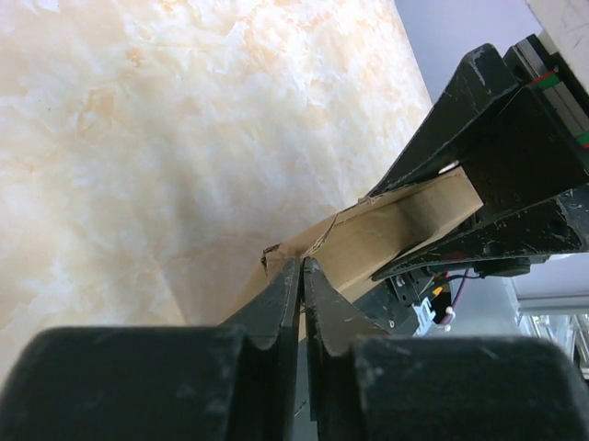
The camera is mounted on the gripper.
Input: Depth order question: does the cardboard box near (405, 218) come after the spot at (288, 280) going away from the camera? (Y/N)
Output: Y
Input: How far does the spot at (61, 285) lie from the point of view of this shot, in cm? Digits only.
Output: 19.3
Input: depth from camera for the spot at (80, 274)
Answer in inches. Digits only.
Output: 7.9
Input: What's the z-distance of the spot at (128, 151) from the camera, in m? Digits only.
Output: 0.234
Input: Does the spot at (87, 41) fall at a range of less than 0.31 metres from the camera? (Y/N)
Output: Y
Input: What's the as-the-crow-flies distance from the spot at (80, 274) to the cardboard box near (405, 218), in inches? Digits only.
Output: 7.4
